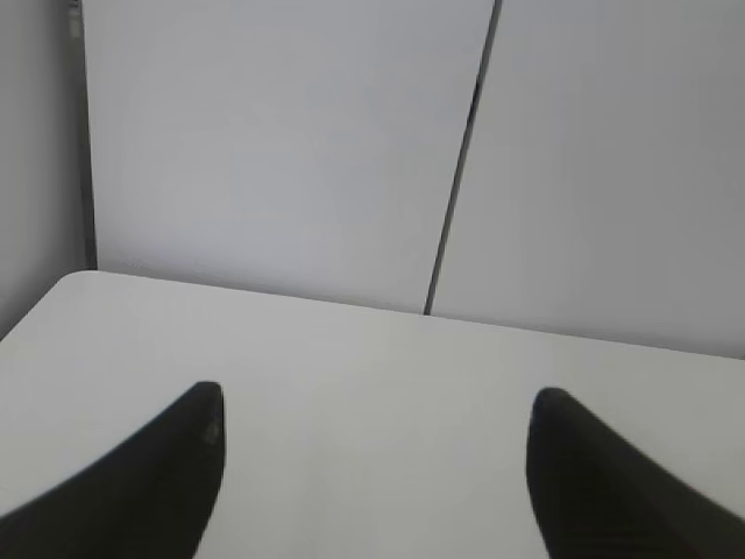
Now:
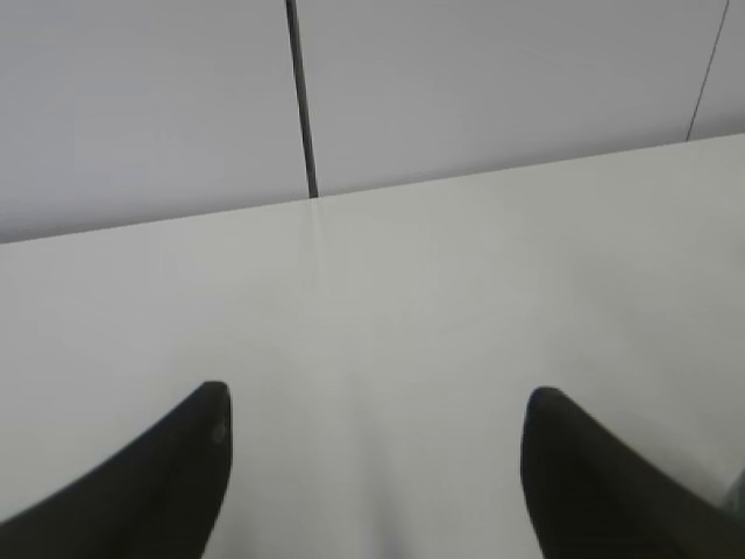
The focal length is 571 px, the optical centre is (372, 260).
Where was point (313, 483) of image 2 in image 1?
[407, 515]
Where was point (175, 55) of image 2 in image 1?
[372, 184]
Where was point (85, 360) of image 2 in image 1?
[256, 378]
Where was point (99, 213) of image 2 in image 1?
[275, 274]
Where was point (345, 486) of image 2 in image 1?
[429, 524]
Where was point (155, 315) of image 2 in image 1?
[306, 360]
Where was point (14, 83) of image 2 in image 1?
[263, 175]
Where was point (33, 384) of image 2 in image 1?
hidden
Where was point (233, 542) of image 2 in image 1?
[348, 534]
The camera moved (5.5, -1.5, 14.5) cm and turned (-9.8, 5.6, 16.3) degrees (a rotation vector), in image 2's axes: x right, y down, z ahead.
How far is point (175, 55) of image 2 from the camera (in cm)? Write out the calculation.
Match in image 1: (372, 184)
Lens distortion: small
With the camera's turn undone = (372, 184) rotated by (9.8, -5.6, -16.3) degrees = (279, 93)
Disparity in x = 279 − 175 = 104 px
Pixels from centre = 279 − 372 = -93 px
Depth = (focal length × move right − pixels from centre × move ahead) / disparity = (571 × 5.5 − (-93) × 14.5) / 104 = (3140.5 − (-1348.5)) / 104 = 4489 / 104 = 43.2 cm
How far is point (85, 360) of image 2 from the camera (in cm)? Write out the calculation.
Match in image 1: (256, 378)
Lens distortion: small
With the camera's turn undone = (256, 378) rotated by (9.8, -5.6, -16.3) degrees = (225, 317)
Disparity in x = 225 − 85 = 140 px
Pixels from centre = 225 − 372 = -147 px
Depth = (focal length × move right − pixels from centre × move ahead) / disparity = (571 × 5.5 − (-147) × 14.5) / 140 = (3140.5 − (-2131.5)) / 140 = 5272 / 140 = 37.7 cm
